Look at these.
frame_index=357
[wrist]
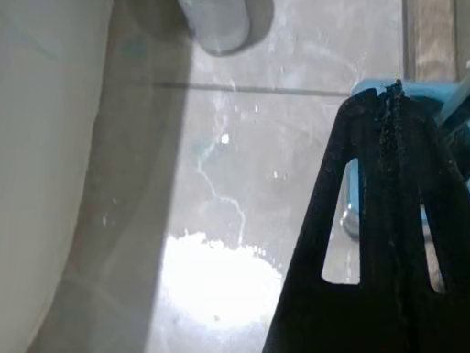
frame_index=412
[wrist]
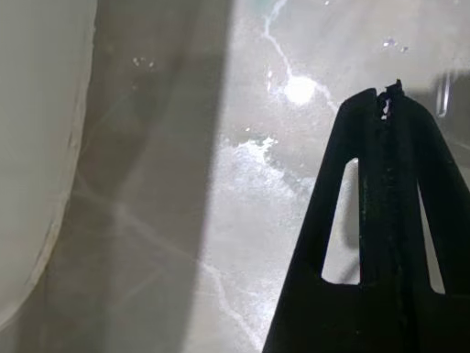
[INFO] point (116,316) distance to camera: 39.1 centimetres
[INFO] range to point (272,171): 35.6 centimetres
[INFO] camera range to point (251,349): 37.5 centimetres
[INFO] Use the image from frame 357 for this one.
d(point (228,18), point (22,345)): 34.7 centimetres
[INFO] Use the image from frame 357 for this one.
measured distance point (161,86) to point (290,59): 13.3 centimetres
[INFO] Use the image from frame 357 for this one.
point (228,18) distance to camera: 53.9 centimetres
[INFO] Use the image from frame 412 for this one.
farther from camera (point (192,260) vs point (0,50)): point (192,260)
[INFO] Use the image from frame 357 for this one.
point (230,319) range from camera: 57.2 centimetres
